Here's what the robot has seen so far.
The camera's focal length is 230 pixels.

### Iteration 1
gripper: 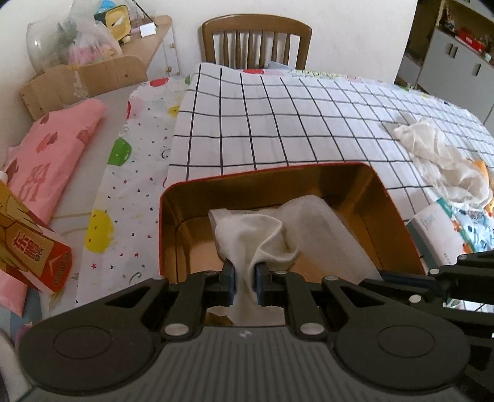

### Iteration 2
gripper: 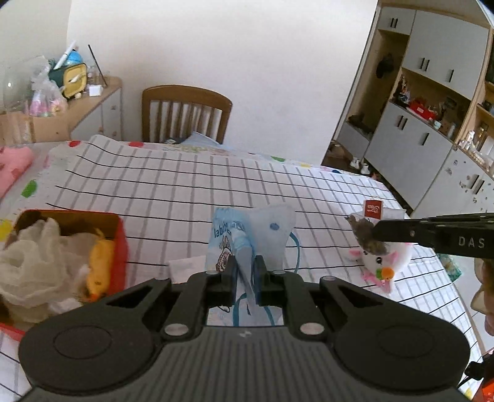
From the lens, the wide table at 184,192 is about 43.7cm away.
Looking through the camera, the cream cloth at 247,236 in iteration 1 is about 14.3cm away.
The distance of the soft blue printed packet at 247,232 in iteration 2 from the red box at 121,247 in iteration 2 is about 19.3cm.
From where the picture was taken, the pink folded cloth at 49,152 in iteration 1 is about 26.3cm away.
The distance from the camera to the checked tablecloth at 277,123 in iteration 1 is 30.4cm.
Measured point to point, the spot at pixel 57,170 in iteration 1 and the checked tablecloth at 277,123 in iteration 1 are 31.6cm apart.
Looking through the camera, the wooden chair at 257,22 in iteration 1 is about 71.6cm away.
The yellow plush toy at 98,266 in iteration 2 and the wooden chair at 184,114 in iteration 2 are 103.8cm apart.
